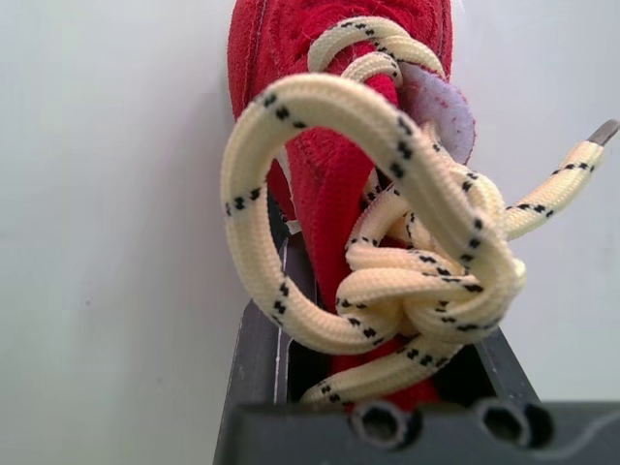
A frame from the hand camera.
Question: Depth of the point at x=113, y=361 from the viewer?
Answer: 11.4cm

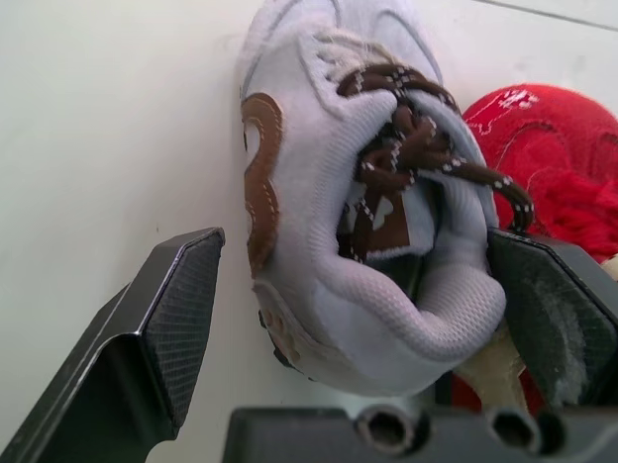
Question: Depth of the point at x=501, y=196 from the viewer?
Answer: 9.6cm

